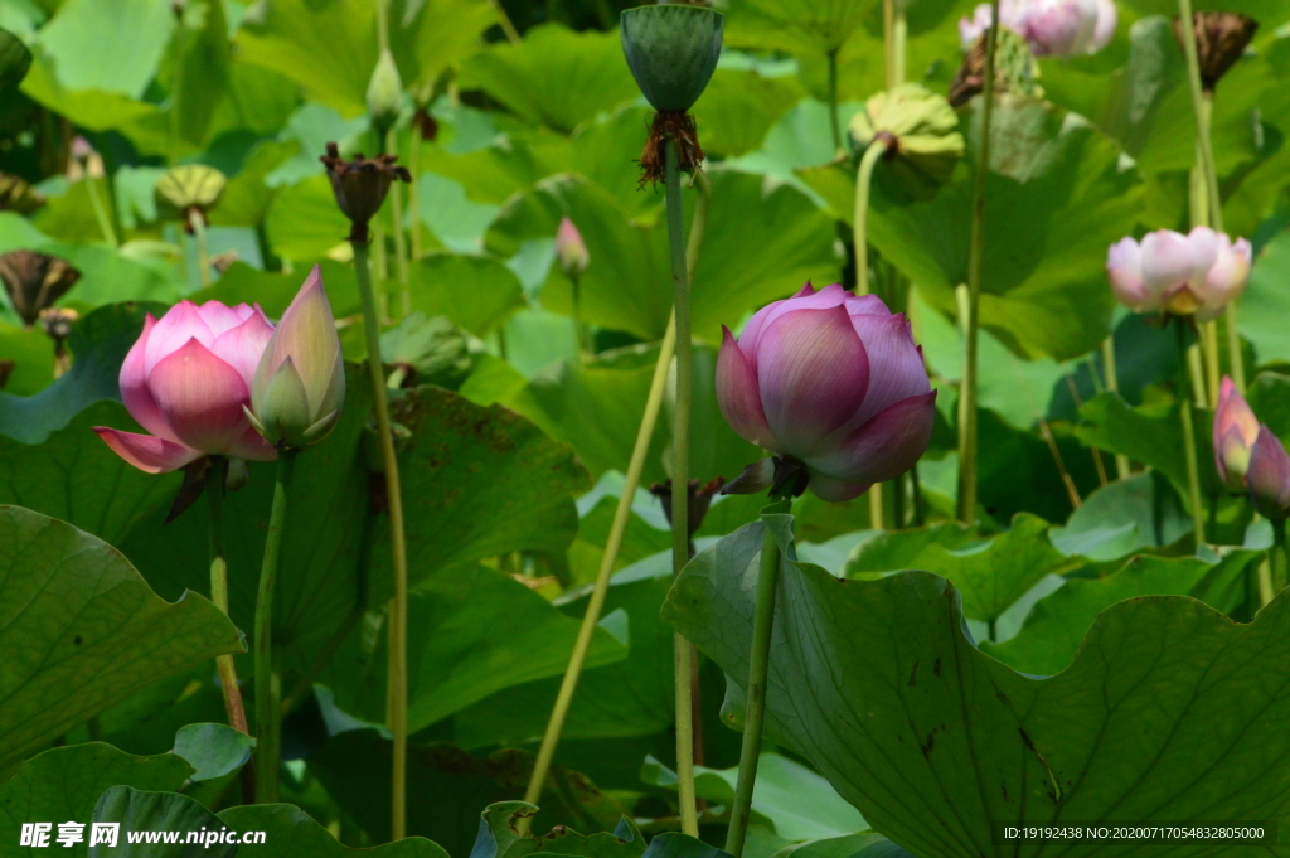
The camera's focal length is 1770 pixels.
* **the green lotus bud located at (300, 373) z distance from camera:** 97 cm
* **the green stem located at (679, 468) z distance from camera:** 97 cm
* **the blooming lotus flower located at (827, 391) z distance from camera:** 88 cm
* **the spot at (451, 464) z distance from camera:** 125 cm
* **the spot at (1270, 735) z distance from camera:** 91 cm
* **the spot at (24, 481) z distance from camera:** 117 cm
